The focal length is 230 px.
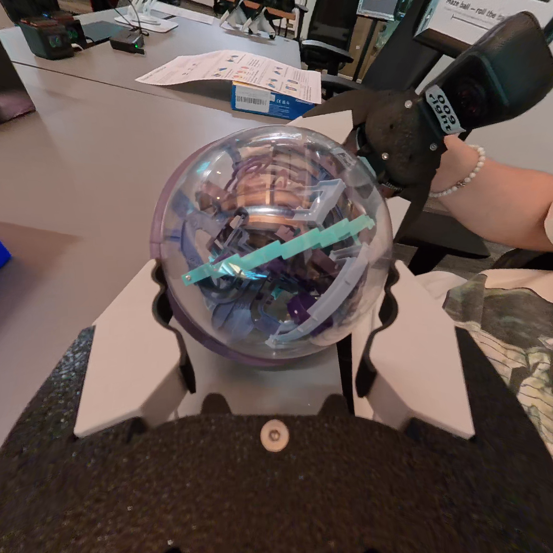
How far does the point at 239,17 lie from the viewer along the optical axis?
3.677 feet

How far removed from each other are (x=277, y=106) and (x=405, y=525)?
0.669 meters

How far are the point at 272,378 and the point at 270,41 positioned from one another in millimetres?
1549

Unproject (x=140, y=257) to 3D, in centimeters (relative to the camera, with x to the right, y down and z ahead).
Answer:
(-14.2, -1.9, 24.2)

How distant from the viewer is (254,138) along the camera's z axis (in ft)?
0.443

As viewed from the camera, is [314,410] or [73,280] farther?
[73,280]

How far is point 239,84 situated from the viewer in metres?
0.504

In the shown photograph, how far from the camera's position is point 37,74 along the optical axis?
17.42 inches

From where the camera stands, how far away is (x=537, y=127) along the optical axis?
2.025 metres

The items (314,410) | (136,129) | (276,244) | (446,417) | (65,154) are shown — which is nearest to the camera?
(446,417)

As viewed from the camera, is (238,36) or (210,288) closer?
(210,288)

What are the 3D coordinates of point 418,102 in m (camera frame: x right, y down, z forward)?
(0.115, -0.141, 0.188)

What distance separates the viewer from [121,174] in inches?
12.47

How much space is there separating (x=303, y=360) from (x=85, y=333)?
0.550 ft

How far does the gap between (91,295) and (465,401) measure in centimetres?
26.3

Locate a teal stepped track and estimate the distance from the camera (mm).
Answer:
(278, 245), 112 mm

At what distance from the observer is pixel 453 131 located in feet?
0.589

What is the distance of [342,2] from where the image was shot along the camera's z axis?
2091 millimetres

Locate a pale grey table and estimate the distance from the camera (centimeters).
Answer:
[90,143], 34.5 centimeters
